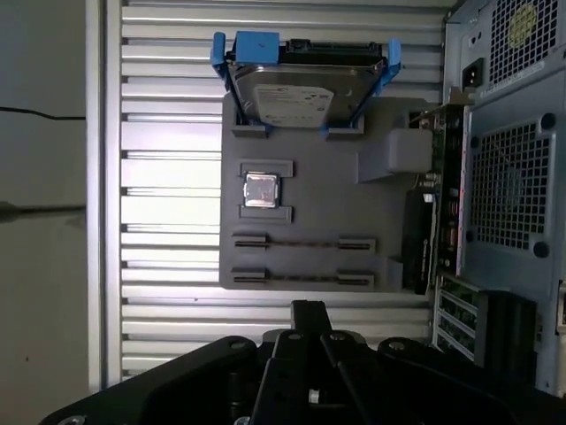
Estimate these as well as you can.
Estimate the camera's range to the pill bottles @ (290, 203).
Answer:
I don't see the pill bottles anywhere in the frame.
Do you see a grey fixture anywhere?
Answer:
yes
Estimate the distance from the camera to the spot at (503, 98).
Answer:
The camera is separated from the spot at (503, 98) by 10.5 in.
